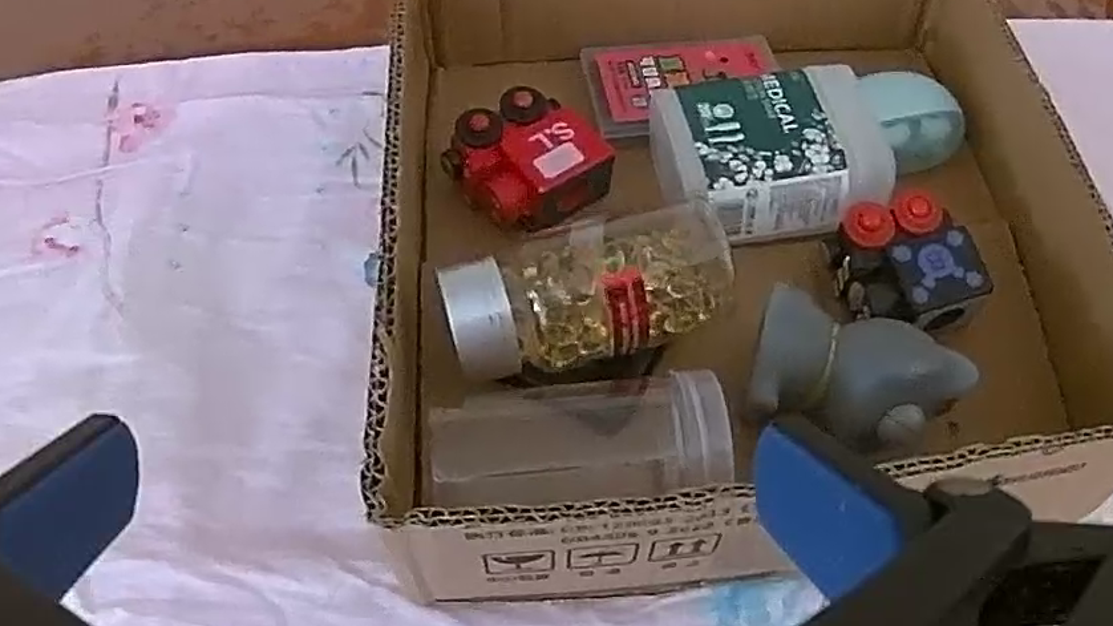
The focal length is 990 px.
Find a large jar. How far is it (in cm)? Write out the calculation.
Position in the image: (608, 286)
Endpoints: (452, 330), (729, 254)
Size in pixels = √((729 - 452)² + (330 - 254)²) = 287 px
Real size ≈ 9.2 cm
Depth = focal length · real size / size in pixels = 990 · 9.2 / 287 = 31.7 cm
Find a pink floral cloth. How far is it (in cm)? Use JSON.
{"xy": [152, 243], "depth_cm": 40.8}
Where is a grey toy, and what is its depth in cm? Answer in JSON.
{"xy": [874, 382], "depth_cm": 28.0}
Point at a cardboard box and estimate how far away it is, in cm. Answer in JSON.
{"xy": [1059, 346], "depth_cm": 31.7}
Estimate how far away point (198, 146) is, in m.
0.443
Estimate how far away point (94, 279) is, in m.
0.398
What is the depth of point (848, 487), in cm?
10.8
